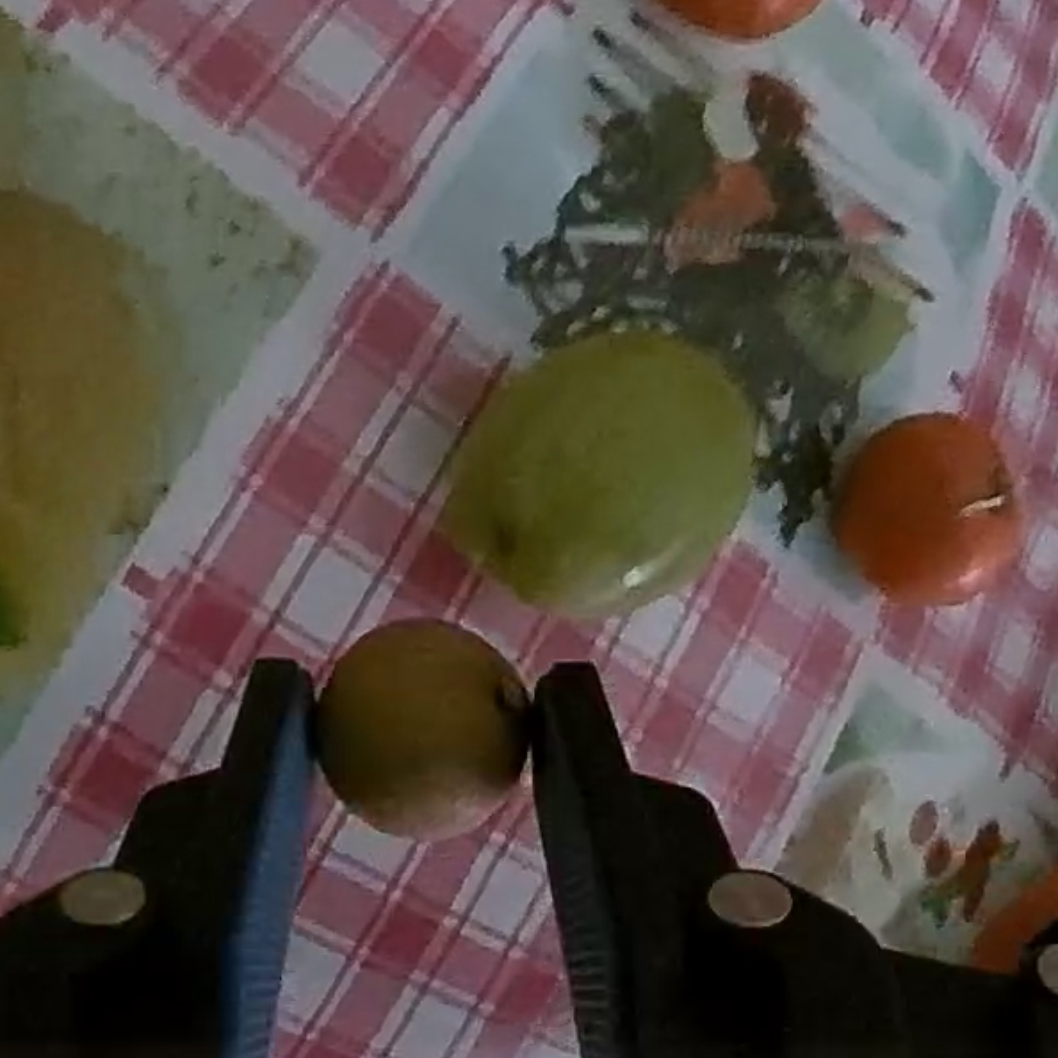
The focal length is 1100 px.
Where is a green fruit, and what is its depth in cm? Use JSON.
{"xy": [604, 471], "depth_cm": 14.2}
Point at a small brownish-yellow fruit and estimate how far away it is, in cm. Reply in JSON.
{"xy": [426, 711], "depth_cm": 11.0}
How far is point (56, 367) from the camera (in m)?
0.146
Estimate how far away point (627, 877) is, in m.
0.081
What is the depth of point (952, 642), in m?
0.210
